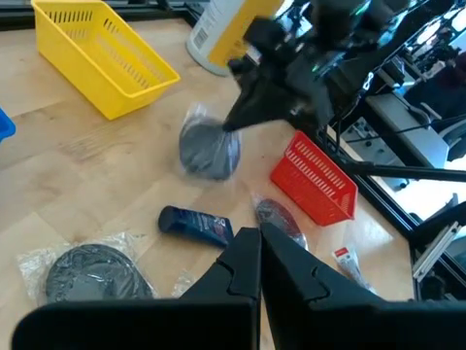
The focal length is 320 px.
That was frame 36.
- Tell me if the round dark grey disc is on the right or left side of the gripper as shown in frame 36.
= left
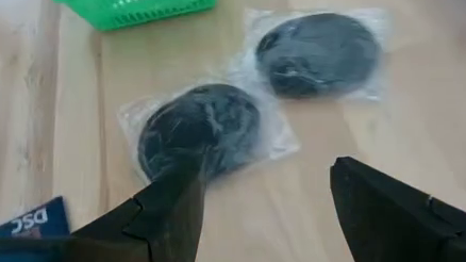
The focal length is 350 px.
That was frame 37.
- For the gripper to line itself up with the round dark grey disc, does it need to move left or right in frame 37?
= right
